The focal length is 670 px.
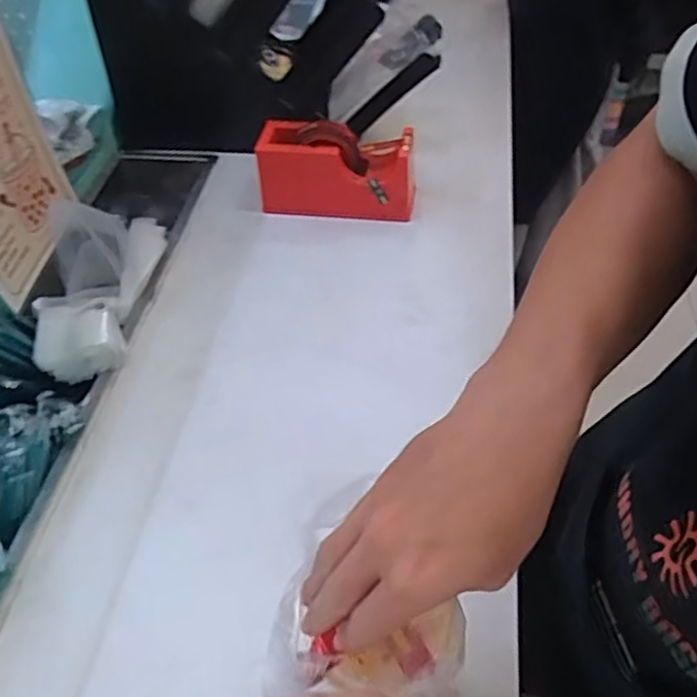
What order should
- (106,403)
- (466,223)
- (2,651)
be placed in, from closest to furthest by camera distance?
(2,651)
(106,403)
(466,223)

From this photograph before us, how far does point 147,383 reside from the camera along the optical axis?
0.739 metres

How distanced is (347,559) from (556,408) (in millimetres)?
123

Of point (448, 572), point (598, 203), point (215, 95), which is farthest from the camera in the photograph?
point (215, 95)

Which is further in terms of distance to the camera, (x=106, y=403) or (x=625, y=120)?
(x=625, y=120)

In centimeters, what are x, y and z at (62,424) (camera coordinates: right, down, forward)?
(-28.3, 7.5, 67.2)

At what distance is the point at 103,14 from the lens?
2.864 feet

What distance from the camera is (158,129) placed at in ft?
3.227

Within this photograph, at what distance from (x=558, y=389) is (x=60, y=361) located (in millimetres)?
596

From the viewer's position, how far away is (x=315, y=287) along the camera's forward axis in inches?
32.28

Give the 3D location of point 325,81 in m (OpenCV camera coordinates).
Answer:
(-0.032, -0.378, 0.942)

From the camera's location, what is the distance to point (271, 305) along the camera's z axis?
0.807 m

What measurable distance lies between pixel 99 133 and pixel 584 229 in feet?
2.721

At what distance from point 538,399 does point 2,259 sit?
0.694 meters

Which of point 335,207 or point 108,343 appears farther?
point 335,207

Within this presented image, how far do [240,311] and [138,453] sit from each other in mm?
207

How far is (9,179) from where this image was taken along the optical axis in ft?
2.615

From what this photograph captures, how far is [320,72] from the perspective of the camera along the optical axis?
92.7 cm

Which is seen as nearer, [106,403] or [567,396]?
[567,396]

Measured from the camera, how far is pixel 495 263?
31.69 inches

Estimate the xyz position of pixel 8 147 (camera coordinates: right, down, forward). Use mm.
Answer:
(-400, -237, 790)

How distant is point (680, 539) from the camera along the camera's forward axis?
15.67 inches

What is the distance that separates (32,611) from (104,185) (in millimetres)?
619
